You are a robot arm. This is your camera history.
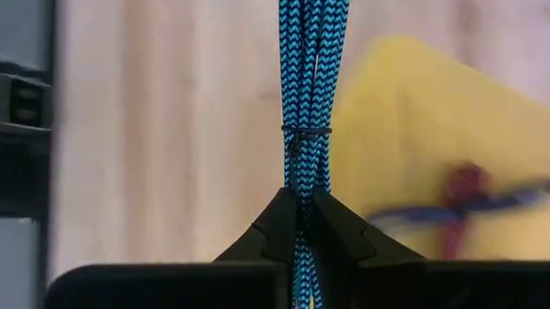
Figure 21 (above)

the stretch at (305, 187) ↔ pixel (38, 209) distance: 0.30 m
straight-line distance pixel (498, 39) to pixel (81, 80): 0.38 m
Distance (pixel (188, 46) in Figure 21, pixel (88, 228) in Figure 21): 0.19 m
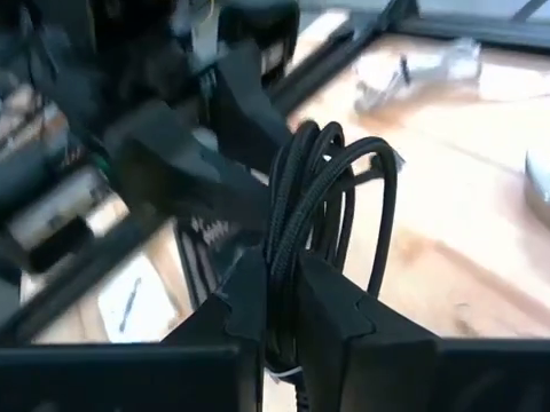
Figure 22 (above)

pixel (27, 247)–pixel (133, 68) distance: 0.09 m
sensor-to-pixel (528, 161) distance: 0.31 m
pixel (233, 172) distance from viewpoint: 0.14 m
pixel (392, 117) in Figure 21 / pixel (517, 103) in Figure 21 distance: 0.10 m
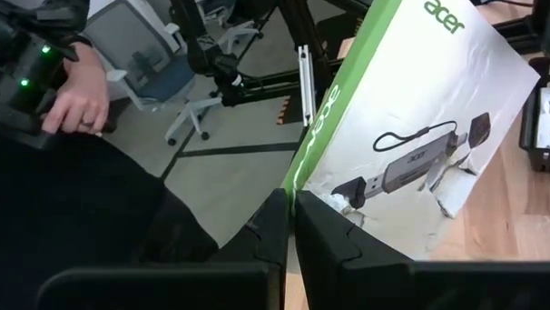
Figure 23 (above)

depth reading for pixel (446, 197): 0.12 m
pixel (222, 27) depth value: 3.47 m
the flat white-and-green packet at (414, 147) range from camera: 0.11 m
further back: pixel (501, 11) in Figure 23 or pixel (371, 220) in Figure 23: Pixel (501, 11) in Figure 23
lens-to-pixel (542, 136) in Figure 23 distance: 0.34 m
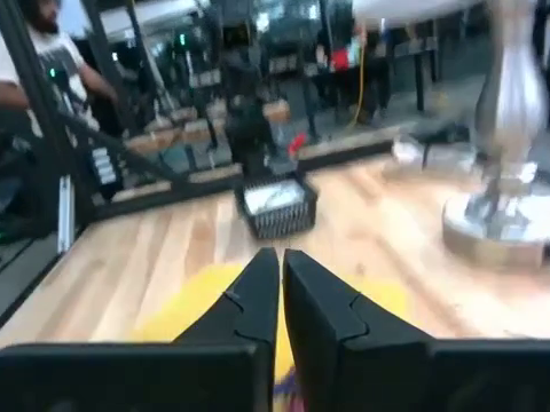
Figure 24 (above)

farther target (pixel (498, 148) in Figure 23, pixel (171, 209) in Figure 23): Pixel (171, 209) in Figure 23
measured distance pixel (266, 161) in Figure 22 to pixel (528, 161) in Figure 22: 0.25 m
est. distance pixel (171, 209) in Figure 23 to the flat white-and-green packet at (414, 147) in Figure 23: 0.77 m
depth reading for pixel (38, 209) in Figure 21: 0.28 m
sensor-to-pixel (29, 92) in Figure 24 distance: 0.64 m
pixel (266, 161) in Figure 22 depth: 0.17 m
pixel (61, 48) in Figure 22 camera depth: 0.16 m
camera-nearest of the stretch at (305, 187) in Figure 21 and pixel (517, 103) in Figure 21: The stretch at (305, 187) in Figure 21
